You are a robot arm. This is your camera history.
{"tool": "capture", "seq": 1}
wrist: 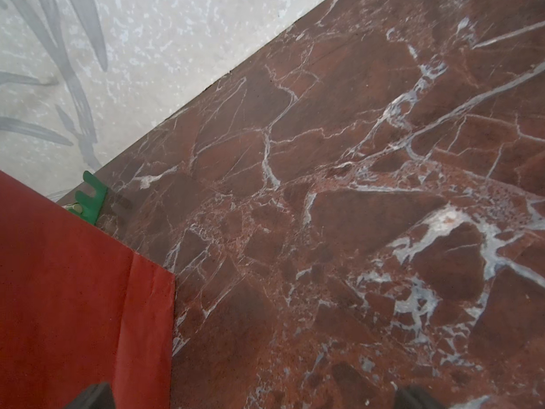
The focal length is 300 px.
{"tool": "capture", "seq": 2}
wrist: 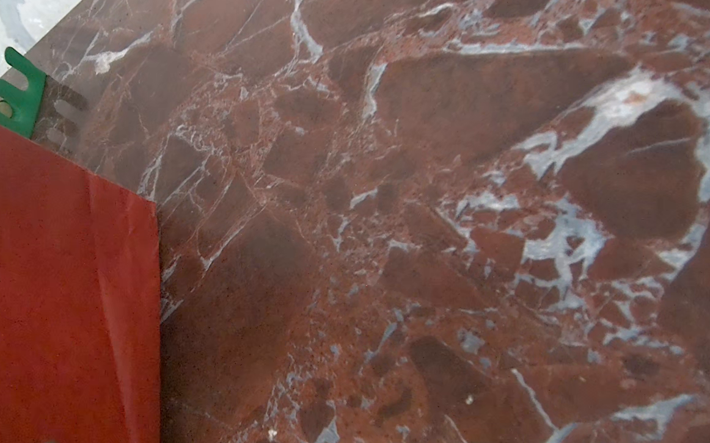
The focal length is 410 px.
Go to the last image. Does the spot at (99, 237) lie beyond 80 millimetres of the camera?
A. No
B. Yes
B.
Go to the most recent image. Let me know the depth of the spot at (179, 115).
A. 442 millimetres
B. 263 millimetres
B.
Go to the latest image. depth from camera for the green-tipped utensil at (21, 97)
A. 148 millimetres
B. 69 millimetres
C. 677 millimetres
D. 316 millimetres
D.
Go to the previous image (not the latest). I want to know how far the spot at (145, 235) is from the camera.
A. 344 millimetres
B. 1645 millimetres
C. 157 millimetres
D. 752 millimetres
A.
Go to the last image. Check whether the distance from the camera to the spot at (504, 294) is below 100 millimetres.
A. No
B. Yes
A.
